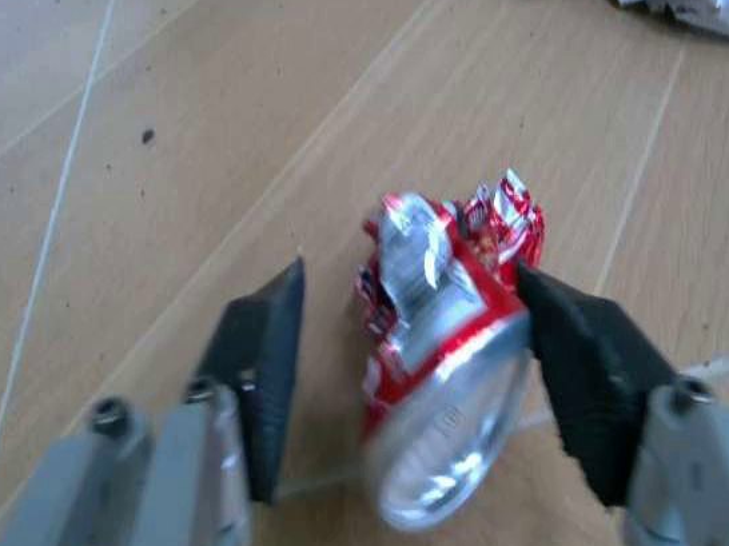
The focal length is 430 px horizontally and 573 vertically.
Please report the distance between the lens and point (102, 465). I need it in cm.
about 7.7cm
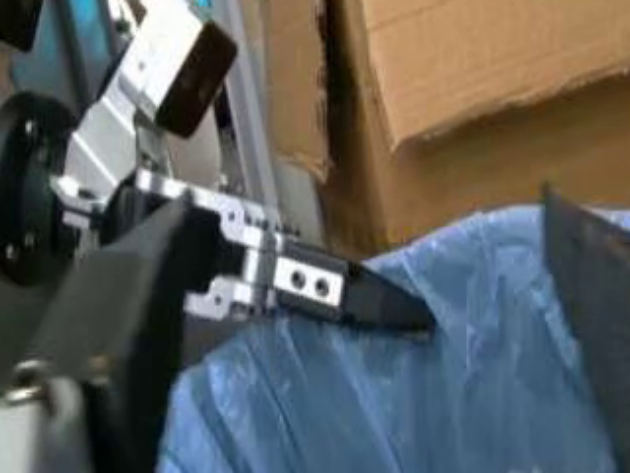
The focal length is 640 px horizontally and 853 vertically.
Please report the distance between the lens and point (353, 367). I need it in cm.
about 25.8cm
